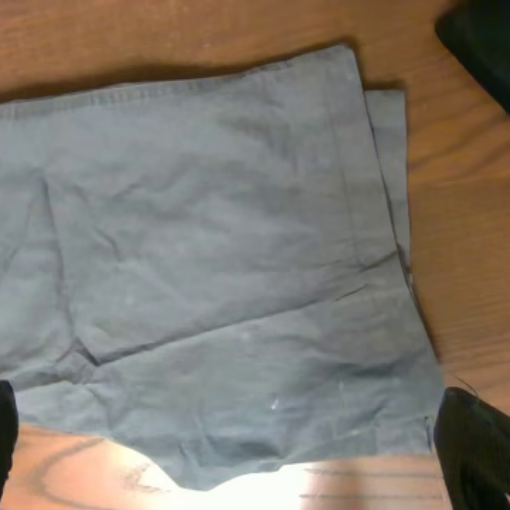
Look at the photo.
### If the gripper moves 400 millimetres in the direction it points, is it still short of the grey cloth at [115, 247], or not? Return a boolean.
False

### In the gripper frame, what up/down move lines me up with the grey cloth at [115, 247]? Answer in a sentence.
It's 87 millimetres down in the gripper's frame.

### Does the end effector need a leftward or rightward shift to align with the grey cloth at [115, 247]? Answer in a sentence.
That's left.

